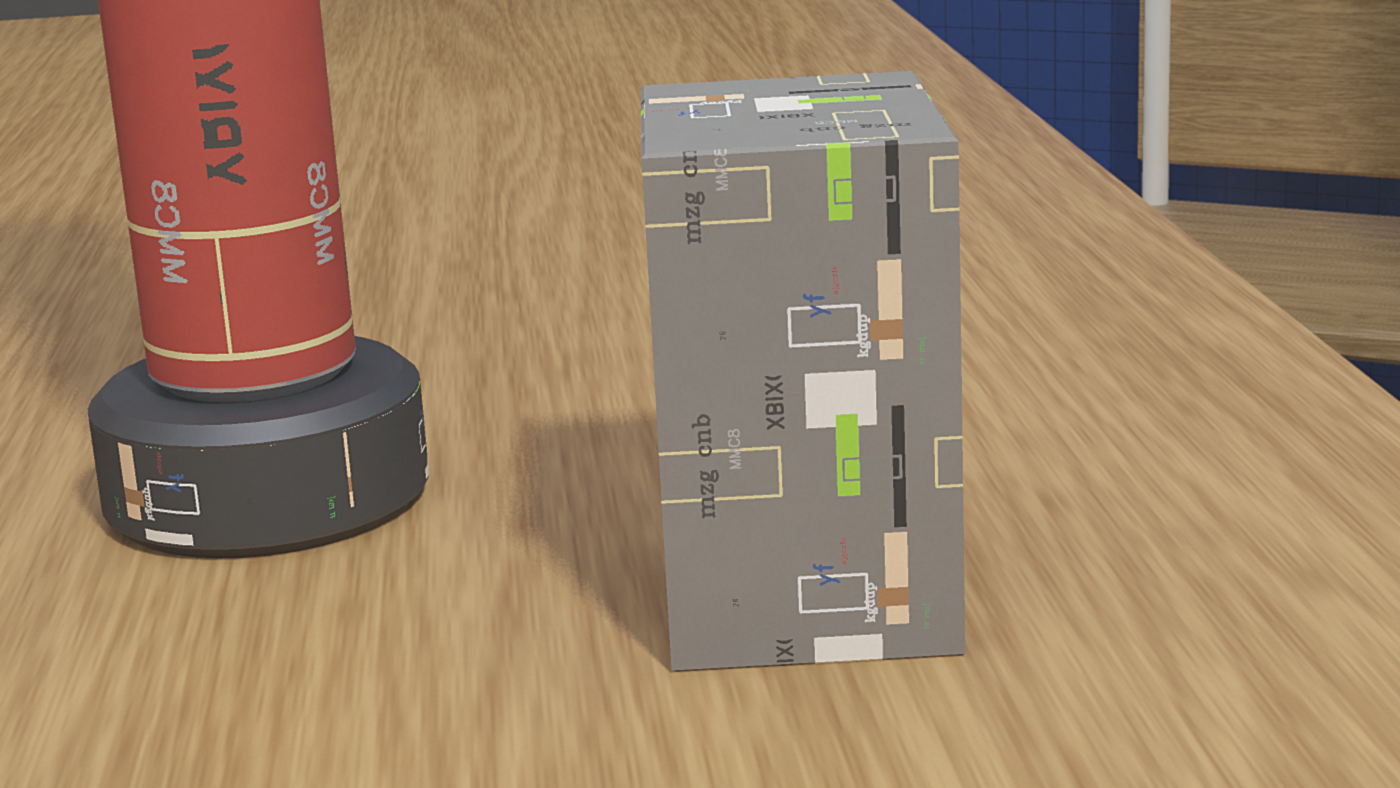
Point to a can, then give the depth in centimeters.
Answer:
[260,460], 54.5 centimeters

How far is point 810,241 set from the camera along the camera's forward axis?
45.3cm

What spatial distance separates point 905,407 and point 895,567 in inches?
1.41

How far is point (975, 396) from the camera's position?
64.6 cm

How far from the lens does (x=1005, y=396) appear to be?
644 mm

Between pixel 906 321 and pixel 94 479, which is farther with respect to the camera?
pixel 94 479

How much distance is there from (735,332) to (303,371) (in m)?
0.148

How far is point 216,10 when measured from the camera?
0.528 metres

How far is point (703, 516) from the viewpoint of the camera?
47.1 cm

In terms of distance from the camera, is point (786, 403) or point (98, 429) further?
point (98, 429)

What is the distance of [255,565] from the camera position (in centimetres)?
55.2

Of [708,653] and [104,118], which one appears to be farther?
[104,118]

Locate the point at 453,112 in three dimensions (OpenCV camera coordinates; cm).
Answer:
(-11.9, -13.6, 108.3)

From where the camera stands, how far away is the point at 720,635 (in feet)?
1.574

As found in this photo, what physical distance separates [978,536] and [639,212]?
356 mm

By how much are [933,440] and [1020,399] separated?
0.180 meters

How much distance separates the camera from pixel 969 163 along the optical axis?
3.037 feet

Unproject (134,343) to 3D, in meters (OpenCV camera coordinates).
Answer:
(-0.186, -0.017, 0.739)
